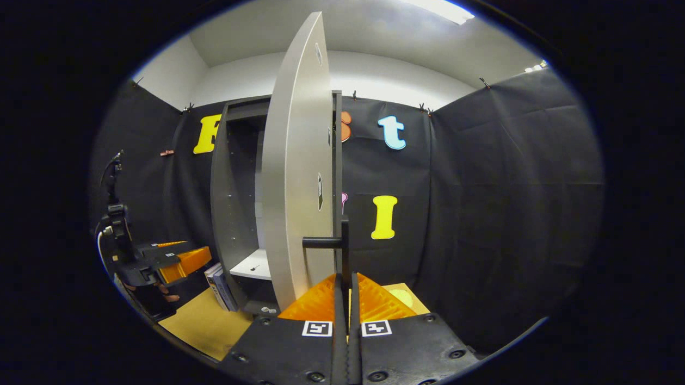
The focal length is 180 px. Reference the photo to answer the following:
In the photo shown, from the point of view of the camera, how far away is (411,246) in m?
1.079

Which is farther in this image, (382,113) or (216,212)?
(382,113)

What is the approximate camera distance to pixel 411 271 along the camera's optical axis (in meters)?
1.086

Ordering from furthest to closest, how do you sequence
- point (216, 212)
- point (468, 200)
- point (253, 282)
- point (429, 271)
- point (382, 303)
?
point (429, 271), point (468, 200), point (253, 282), point (216, 212), point (382, 303)

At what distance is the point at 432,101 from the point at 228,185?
1.650 m

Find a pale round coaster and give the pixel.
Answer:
[401, 296]

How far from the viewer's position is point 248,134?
0.628 meters

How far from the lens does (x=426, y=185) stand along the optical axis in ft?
3.589

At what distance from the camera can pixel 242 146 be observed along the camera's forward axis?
585 millimetres

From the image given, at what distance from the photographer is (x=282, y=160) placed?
0.348 feet

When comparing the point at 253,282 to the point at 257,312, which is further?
the point at 253,282

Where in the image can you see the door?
(292,186)

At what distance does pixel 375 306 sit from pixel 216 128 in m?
1.274

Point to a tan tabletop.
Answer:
[197, 321]

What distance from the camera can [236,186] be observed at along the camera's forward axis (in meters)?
0.552

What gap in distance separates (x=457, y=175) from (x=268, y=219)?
1.124 m

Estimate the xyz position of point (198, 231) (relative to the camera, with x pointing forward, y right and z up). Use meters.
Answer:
(0.773, -0.880, -0.265)

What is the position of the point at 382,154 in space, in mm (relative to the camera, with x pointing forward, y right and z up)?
(1050, 247, 272)

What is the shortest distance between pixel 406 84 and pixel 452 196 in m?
1.178

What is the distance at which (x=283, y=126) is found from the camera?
10.6cm
